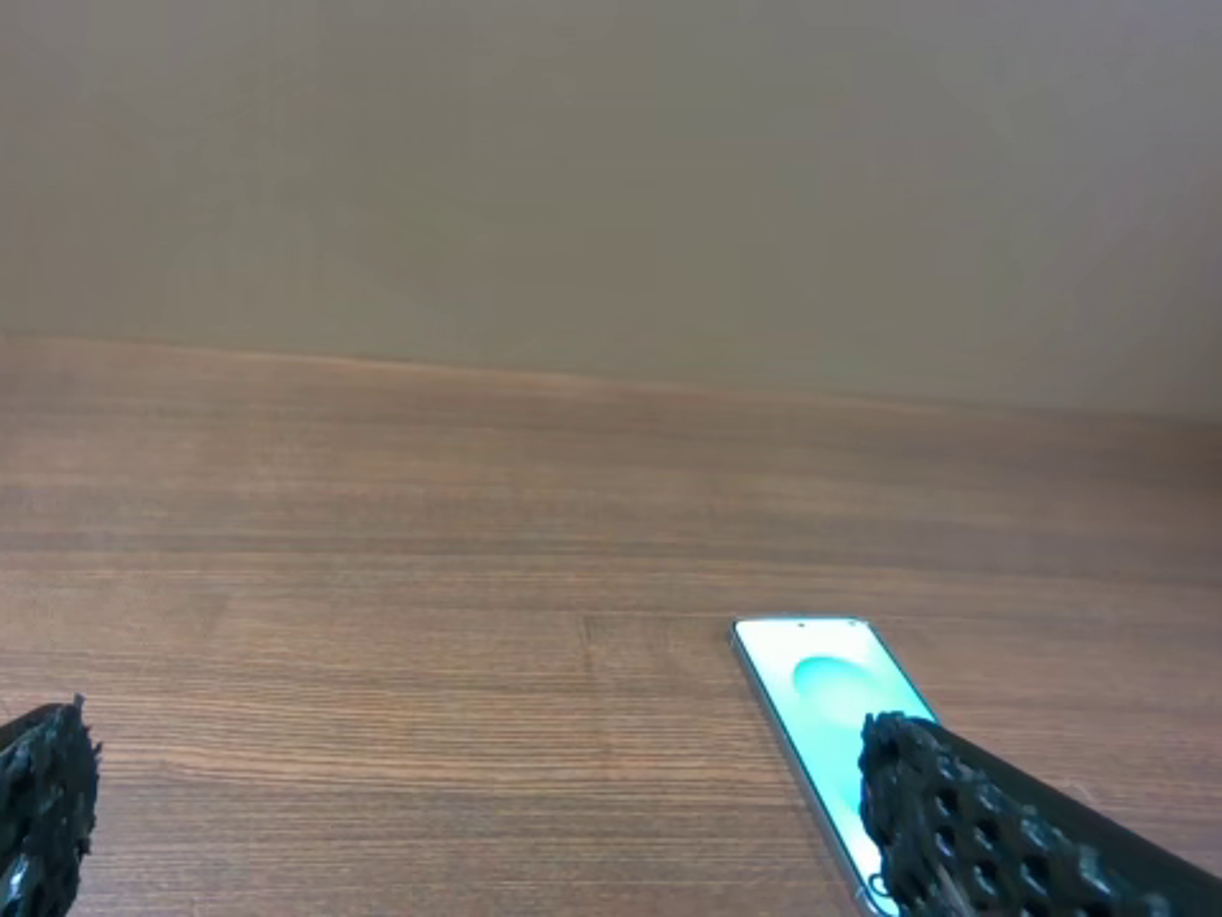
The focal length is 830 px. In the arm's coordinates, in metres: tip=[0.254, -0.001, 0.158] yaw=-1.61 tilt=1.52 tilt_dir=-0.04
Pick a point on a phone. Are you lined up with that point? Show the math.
Phone: pixel (831, 678)
Going straight down, the gripper lands: below the picture
Offset right in the picture ≈ 0.163 m
Offset up in the picture ≈ 0.198 m
Picture right, in the arm's axes = (cos(yaw), sin(yaw)) = (cos(-1.61), sin(-1.61)) = (-0.039, -0.999)
Picture up, in the arm's axes = (-sin(yaw), cos(yaw)) = (0.999, -0.039)
Move = offset right × picture right + offset up × picture up = 0.163 × (-0.039, -0.999) + 0.198 × (0.999, -0.039) = (0.191, -0.171) m
New position = tip + move = (0.254, -0.001) + (0.191, -0.171) = (0.445, -0.172) m
Distance to move = √(0.191² + (-0.171)²) = 0.256 m
Lined up (within 0.02 m)? 0.256 ≥ 0.02, so no
